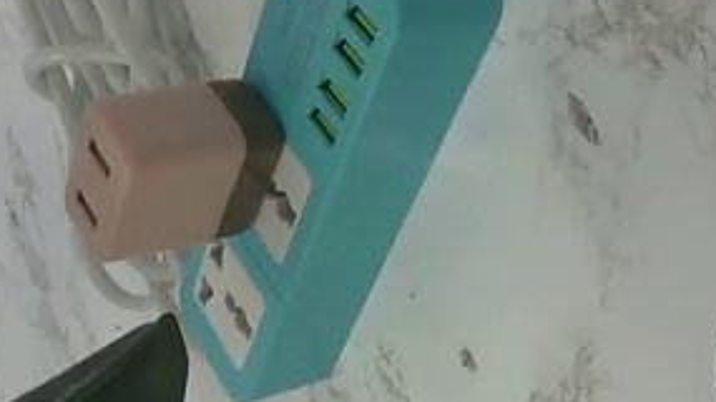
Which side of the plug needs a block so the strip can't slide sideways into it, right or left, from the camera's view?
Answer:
right
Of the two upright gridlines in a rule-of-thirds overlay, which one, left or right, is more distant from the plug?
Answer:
right
